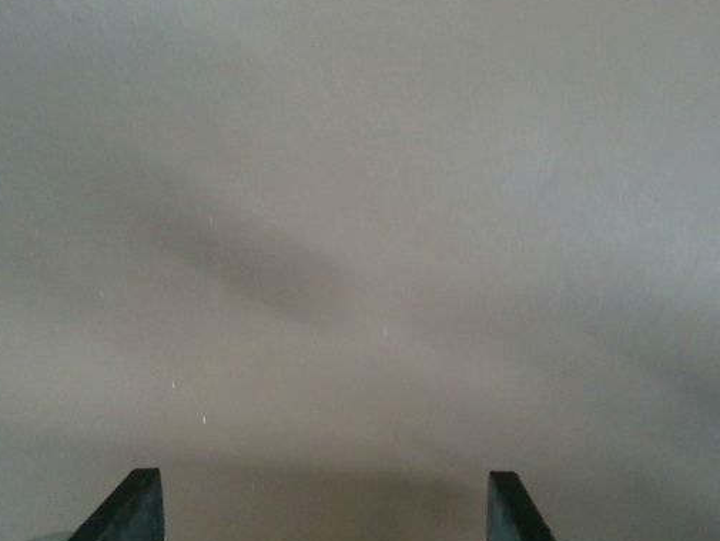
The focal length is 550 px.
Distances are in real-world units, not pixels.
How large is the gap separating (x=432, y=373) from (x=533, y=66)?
0.511ft

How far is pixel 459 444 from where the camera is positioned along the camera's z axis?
0.975 ft

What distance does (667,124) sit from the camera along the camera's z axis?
0.259m

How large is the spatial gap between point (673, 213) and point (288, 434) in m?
0.226

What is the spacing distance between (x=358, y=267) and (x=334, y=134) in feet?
0.212

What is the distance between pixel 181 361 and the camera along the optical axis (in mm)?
287

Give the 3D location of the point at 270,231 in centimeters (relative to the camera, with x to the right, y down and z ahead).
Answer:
(-4.4, -1.9, 27.2)

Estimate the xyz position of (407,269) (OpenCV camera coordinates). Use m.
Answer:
(0.023, -0.001, 0.276)

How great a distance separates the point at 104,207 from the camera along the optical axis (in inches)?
10.62

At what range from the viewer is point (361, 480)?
30.3 cm

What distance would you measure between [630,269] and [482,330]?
79mm

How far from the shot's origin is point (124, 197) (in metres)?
0.269

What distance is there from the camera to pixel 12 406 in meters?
0.294

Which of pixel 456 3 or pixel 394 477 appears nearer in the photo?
pixel 456 3

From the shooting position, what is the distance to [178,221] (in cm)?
27.1

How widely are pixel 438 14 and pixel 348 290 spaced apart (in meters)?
0.133

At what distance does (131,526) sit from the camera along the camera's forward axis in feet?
0.420

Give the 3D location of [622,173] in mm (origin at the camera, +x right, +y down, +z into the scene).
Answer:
(125, -46, 264)

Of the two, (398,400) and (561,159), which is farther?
(398,400)

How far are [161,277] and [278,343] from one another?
0.067 meters

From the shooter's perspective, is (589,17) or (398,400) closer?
(589,17)
